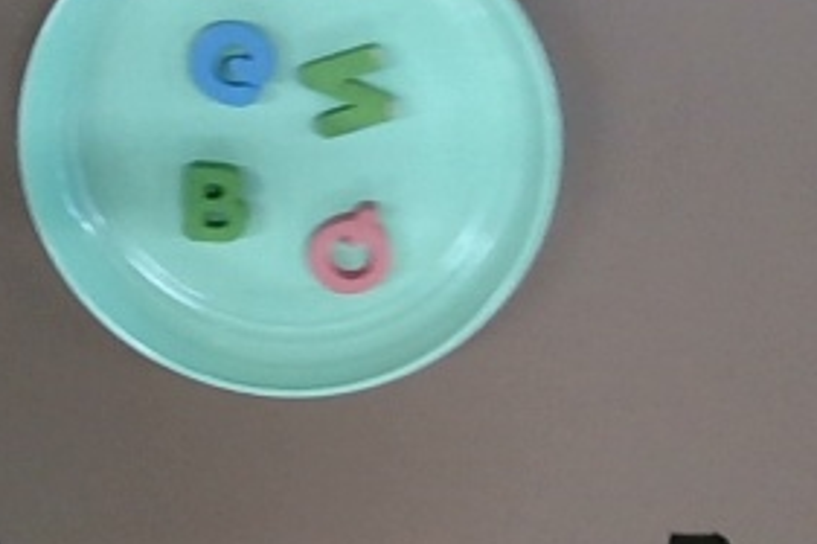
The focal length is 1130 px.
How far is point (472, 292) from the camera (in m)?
0.438
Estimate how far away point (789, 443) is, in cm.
48.0
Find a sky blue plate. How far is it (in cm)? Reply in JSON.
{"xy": [277, 231], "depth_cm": 44.3}
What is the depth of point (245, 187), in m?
0.438
